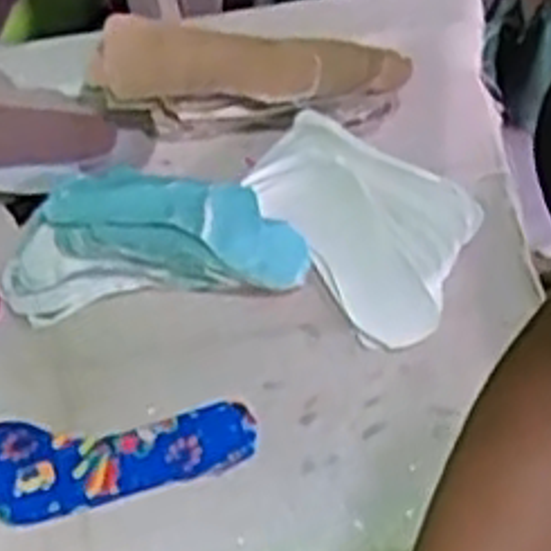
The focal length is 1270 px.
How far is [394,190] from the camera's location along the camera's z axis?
93.2cm

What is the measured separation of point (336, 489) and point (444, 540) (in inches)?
12.97

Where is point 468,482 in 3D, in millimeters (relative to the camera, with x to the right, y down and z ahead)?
(75, 80, 487)

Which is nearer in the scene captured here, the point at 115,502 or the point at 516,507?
the point at 516,507

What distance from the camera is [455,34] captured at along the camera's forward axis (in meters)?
1.01

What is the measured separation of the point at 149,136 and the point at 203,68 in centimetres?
6.6

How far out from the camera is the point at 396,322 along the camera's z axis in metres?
0.88

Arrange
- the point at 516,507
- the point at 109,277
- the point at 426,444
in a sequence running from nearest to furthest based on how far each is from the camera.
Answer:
the point at 516,507 < the point at 426,444 < the point at 109,277

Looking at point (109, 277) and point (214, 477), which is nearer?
point (214, 477)

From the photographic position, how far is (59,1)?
1.98 metres

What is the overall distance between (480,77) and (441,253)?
17.5 centimetres

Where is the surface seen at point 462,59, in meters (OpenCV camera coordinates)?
(0.146, -0.168, 1.002)

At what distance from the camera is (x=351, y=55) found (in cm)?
97.0

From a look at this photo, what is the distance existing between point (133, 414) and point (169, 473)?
0.168 ft

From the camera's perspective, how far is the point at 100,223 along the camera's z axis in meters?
0.92

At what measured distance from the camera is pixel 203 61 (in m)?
0.98

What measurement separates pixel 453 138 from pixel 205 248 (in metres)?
0.21

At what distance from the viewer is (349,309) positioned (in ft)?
2.90

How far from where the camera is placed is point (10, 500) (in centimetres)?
82.9

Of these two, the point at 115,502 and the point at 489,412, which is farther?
the point at 115,502

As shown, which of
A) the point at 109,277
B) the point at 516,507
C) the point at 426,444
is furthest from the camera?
the point at 109,277

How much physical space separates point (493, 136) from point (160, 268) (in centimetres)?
26.8

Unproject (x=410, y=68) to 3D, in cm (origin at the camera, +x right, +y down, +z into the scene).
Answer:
(10.1, -15.3, 95.7)
